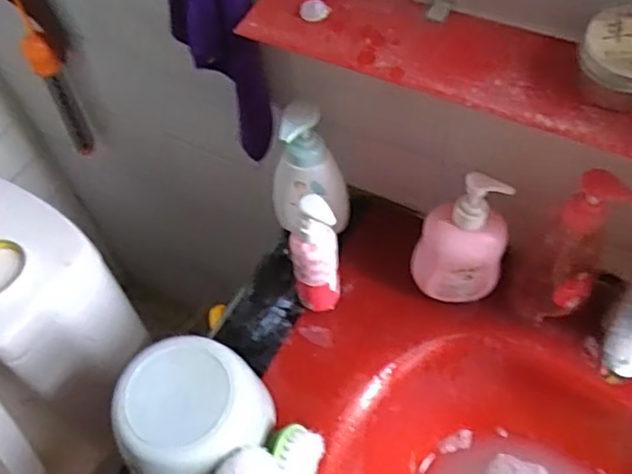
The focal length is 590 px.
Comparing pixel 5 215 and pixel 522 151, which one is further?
pixel 5 215

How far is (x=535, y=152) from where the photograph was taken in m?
0.60

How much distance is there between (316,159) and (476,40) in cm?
21.3

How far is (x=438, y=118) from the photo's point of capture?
2.089 ft

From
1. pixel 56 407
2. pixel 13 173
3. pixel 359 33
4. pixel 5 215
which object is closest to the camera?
pixel 359 33

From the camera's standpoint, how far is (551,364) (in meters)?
0.65

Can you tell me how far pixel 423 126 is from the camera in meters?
0.65

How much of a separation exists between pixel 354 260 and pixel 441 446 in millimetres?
232

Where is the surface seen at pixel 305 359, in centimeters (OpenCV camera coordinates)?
(-1.2, 13.3, 64.3)

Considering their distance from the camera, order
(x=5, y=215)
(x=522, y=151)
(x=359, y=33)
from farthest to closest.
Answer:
1. (x=5, y=215)
2. (x=522, y=151)
3. (x=359, y=33)

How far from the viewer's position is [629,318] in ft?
1.65

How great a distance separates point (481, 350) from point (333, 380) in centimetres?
17.2

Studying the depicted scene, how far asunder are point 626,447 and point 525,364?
0.13 metres

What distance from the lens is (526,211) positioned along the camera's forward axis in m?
0.62

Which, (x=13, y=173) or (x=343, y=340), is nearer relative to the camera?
(x=343, y=340)

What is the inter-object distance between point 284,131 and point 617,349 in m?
0.35

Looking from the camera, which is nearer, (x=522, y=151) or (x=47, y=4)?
(x=522, y=151)

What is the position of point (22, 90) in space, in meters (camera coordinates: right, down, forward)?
(-0.564, -0.282, 1.135)

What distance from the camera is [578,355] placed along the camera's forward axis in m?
0.64

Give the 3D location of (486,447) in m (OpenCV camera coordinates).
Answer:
(0.194, 0.238, 0.671)

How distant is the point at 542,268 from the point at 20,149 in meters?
1.01

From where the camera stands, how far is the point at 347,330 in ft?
2.16

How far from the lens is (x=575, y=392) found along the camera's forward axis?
64.6cm
